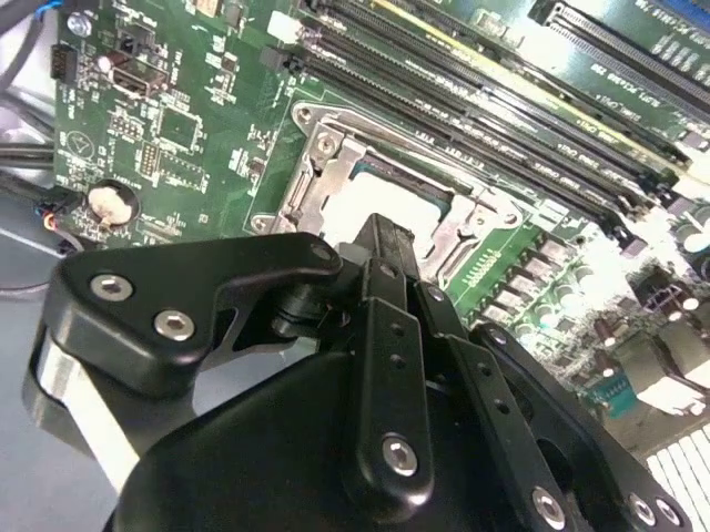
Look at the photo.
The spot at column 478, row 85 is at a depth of 0.16 m.
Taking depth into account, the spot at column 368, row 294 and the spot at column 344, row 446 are 0.05 m apart.
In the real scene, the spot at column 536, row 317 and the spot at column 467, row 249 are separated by 0.06 m, point to point.
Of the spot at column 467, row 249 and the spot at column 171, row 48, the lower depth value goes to the spot at column 171, row 48.
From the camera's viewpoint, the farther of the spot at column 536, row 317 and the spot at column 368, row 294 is the spot at column 536, row 317.
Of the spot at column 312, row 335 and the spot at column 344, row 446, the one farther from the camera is the spot at column 312, row 335.
